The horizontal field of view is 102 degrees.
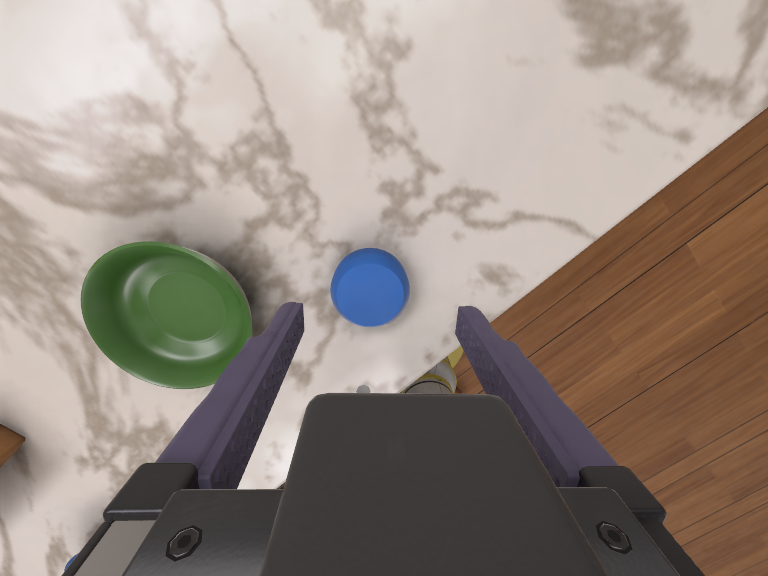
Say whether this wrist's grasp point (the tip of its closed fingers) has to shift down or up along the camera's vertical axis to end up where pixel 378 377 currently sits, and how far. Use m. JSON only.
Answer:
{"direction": "down", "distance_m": 0.054}

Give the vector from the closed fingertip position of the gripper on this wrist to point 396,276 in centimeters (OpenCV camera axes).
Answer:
(0.9, -2.3, 2.7)

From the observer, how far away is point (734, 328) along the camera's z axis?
131.2 centimetres

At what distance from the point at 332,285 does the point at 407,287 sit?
4.8cm

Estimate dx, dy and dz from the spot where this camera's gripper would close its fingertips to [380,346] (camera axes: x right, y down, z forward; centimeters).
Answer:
(-0.1, 2.8, 6.9)

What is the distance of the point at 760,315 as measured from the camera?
1.295 metres

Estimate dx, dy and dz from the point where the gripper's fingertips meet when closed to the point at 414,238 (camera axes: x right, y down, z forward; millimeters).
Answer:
(22, -49, 41)

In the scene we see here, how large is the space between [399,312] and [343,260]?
0.050m

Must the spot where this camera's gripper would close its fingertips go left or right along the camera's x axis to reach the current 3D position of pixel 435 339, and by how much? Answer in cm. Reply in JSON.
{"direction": "right", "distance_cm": 4.0}

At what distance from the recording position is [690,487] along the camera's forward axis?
1.638 meters

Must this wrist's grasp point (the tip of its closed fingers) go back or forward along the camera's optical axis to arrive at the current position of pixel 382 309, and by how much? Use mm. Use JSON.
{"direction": "forward", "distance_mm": 34}

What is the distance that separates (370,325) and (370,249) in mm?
50

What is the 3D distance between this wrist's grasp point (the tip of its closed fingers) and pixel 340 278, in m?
0.043

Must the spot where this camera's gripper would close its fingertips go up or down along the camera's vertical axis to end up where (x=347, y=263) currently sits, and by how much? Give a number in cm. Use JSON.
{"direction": "up", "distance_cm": 3.2}

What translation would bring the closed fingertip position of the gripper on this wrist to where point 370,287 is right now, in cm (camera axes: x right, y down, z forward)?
(-0.7, -1.7, 2.9)

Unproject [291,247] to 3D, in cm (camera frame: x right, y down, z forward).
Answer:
(-6.1, -2.7, 20.8)

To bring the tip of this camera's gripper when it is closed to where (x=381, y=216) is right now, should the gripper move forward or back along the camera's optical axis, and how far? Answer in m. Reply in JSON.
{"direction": "forward", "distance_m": 0.036}

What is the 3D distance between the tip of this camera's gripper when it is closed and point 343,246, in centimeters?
6.6

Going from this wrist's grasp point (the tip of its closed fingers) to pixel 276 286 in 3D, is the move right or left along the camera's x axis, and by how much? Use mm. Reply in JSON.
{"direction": "left", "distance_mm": 73}

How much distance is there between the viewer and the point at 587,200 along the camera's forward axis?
205 millimetres
